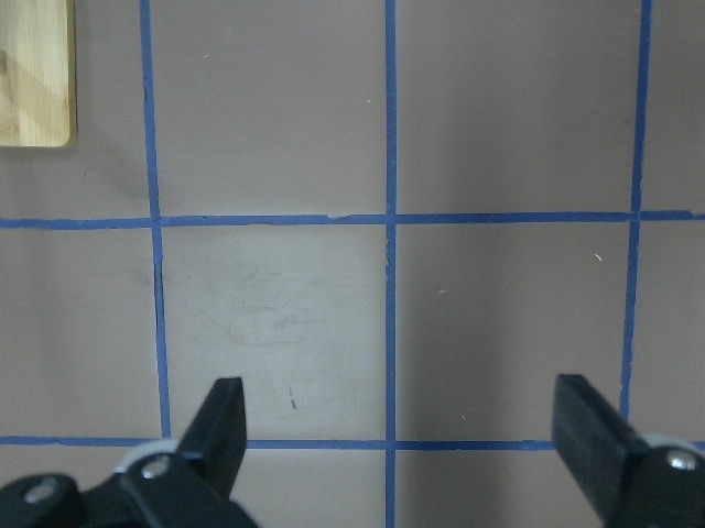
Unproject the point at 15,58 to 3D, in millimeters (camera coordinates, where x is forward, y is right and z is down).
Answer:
(505, -341, -201)

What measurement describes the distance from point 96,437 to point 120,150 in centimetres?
30.7

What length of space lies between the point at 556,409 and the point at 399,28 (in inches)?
17.33

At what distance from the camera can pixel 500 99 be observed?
19.59 inches

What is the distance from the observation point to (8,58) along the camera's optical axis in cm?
50.6

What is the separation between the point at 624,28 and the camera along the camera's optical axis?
1.593ft

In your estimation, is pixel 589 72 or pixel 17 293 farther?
pixel 17 293

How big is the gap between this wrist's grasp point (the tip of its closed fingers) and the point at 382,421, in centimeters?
40.2

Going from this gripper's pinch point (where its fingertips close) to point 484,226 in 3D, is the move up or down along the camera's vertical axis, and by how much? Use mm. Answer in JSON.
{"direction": "up", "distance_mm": 74}

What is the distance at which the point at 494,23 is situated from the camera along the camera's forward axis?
1.605ft

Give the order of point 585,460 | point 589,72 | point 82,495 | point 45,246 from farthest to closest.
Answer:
point 45,246
point 589,72
point 585,460
point 82,495

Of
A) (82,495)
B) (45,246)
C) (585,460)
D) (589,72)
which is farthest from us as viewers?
(45,246)

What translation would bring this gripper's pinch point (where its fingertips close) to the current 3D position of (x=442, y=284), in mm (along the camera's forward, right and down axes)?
(361, 70, -16)

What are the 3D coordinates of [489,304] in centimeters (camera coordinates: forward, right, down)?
(52.1, 13.0, 4.3)

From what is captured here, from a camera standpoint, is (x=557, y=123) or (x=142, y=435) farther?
(x=142, y=435)

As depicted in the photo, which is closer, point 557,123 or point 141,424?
point 557,123

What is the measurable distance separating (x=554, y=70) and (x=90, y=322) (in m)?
0.53

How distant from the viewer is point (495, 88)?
0.50 metres

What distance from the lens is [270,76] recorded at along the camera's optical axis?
0.50m

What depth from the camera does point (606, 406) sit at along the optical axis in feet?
0.40

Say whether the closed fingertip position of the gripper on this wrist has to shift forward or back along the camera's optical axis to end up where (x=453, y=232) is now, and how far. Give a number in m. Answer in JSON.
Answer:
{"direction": "forward", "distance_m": 0.355}

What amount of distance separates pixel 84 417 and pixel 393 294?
1.173 ft

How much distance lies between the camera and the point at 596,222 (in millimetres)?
508

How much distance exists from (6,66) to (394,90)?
385 millimetres

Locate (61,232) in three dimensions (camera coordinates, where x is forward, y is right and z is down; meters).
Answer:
(0.528, -0.309, -0.030)

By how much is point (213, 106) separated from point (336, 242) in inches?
7.14

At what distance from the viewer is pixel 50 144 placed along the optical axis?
0.51 m
